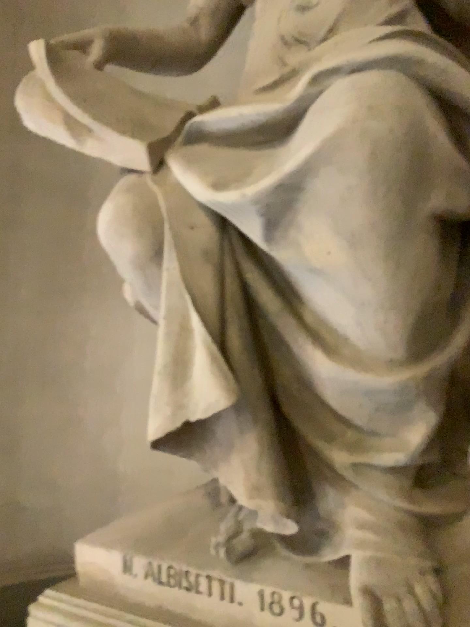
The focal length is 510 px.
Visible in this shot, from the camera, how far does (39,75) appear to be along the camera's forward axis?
142cm

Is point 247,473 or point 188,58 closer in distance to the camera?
point 247,473

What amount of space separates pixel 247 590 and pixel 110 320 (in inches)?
60.7

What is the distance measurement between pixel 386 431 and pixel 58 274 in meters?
1.82

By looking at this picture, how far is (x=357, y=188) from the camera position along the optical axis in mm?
967

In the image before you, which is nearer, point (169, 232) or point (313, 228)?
point (313, 228)

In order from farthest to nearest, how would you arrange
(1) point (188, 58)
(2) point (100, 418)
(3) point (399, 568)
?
(2) point (100, 418) > (1) point (188, 58) > (3) point (399, 568)

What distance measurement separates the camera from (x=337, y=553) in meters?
1.25

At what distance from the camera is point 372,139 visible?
3.13 feet

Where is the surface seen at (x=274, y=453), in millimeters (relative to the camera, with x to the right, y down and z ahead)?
(91, 338, 1229)

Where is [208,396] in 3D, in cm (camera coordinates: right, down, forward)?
(-6, 19, 113)

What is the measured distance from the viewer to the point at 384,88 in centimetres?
101

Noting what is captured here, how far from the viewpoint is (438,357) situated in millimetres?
1150

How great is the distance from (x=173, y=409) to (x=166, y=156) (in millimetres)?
644

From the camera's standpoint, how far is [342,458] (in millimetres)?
1245

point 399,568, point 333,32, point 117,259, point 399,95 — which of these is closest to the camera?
point 399,95

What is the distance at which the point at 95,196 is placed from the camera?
2.63 meters

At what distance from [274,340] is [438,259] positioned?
0.42 m

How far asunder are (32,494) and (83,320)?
83 cm

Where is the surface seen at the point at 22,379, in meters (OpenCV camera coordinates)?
(-0.99, 0.31, 2.38)

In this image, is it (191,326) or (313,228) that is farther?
(191,326)

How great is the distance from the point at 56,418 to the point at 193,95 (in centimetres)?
164

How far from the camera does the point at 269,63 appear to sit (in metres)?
1.72
